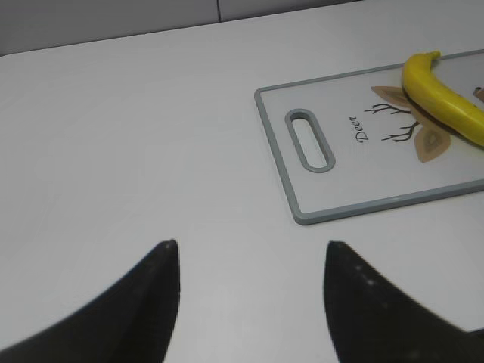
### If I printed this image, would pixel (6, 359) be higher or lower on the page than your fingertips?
Lower

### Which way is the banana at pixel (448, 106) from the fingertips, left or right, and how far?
23.7 centimeters to the right

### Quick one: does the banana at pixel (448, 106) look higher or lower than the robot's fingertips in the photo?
Higher

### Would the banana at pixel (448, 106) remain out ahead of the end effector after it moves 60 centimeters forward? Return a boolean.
False

